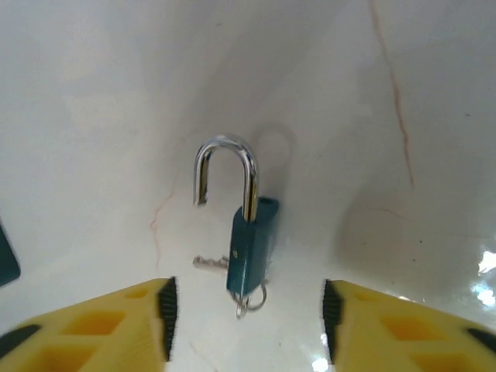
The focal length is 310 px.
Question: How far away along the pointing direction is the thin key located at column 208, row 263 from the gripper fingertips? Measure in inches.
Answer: around 1.2 in

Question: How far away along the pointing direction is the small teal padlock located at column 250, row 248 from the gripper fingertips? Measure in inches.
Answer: around 0.4 in

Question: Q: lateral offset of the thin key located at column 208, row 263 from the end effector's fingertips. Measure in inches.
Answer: left: 0.7 in

